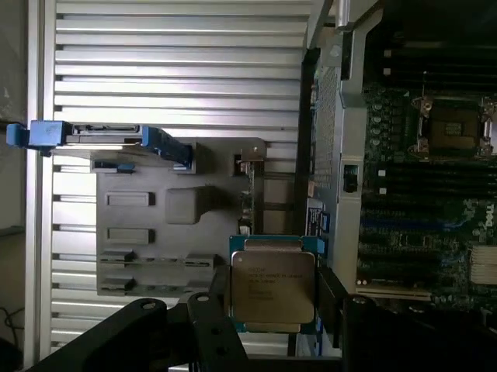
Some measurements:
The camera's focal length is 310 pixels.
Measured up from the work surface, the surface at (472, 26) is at 6.4cm.
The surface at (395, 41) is 3.0cm above the work surface.
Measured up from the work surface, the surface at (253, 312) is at 24.2cm.
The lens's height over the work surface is 38.6cm.
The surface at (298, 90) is 0.0cm above the work surface.
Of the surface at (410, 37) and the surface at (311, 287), the surface at (311, 287) is higher.
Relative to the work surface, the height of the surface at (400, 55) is 1.9cm.
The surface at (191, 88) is 0.0cm above the work surface.
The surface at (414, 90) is 1.6cm above the work surface.
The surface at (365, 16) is 15.8cm above the work surface.
